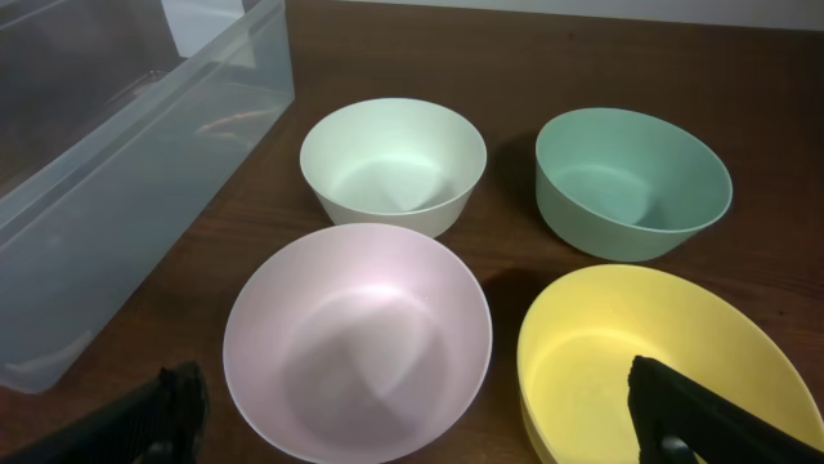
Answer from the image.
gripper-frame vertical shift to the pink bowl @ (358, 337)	Down by 8cm.
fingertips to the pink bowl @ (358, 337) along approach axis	12cm.
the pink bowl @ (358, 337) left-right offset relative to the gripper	Left by 3cm.
